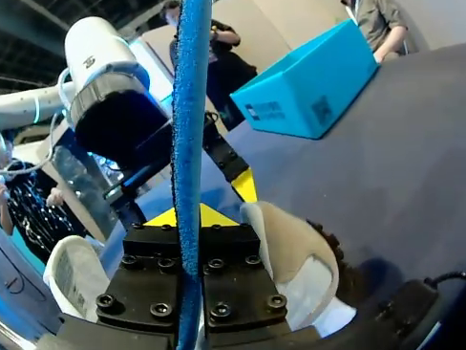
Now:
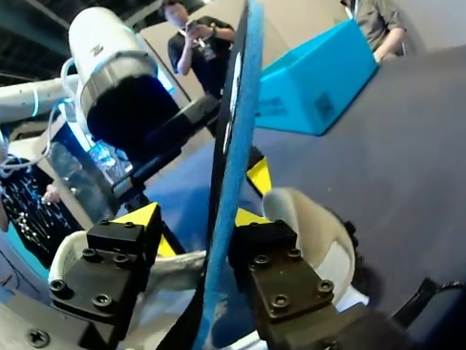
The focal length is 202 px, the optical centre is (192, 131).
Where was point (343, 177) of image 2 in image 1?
[338, 183]
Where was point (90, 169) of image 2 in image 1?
[94, 173]
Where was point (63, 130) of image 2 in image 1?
[67, 134]
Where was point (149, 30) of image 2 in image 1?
[151, 33]
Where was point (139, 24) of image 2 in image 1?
[142, 27]
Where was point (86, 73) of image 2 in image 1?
[79, 84]
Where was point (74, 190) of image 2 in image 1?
[78, 194]
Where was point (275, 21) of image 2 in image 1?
[277, 22]
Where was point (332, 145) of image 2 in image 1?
[329, 150]
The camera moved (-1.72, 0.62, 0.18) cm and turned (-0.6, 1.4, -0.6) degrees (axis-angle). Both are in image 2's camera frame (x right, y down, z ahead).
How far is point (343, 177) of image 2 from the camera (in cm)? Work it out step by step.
In image 1: (338, 183)
Lens distortion: too large to triangulate
Depth ≈ 20.3 cm
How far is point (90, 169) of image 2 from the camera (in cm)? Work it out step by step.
In image 1: (94, 173)
Lens distortion: too large to triangulate
Depth ≈ 222.5 cm
